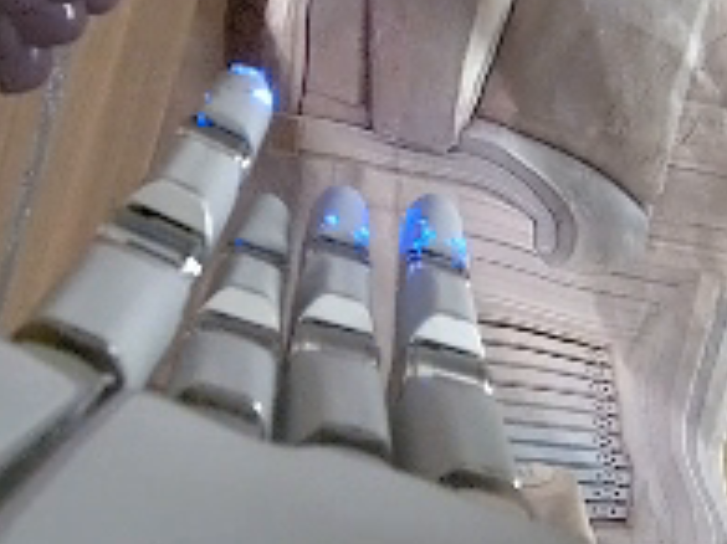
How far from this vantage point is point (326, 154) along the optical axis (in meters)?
0.595

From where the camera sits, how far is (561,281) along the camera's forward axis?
67.0 centimetres

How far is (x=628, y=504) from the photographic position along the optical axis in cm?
64.0

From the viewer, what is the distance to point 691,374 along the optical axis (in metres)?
0.686

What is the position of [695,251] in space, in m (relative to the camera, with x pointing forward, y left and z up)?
(0.664, -0.277, 0.016)

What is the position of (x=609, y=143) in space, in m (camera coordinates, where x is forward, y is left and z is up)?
(0.653, -0.201, 0.096)

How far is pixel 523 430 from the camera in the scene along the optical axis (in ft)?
2.028

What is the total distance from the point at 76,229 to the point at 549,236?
370mm

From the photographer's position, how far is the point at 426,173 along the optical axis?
2.042ft

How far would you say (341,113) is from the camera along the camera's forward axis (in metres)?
0.604

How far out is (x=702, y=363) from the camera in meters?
0.682

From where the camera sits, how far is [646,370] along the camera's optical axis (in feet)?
2.261

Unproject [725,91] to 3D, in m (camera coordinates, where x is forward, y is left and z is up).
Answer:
(0.619, -0.283, 0.130)
